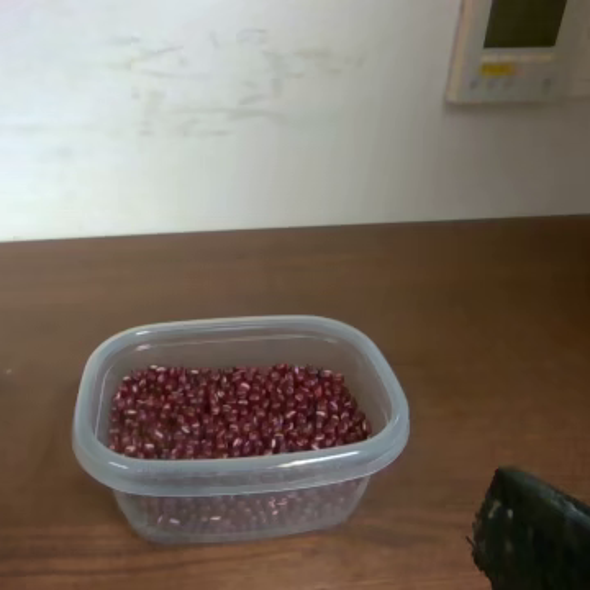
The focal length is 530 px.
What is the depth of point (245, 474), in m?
0.224
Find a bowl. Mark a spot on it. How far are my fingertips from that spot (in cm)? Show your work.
Where the fingertips would meet: pixel (230, 489), depth ≈ 9.5 cm
Bowl: pixel (194, 500), depth ≈ 24.2 cm
Ahead = object depth - fingertip depth = 24.2 - 9.5 = 14.7 cm
Right of the fingertips ≈ -1.7 cm
Down from the fingertips ≈ 5.9 cm
Distance = √(ahead² + right² + down²) = √(14.7² + (-1.7)² + 5.9²) = 15.9 cm
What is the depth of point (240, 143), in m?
0.589
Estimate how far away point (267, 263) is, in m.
0.562
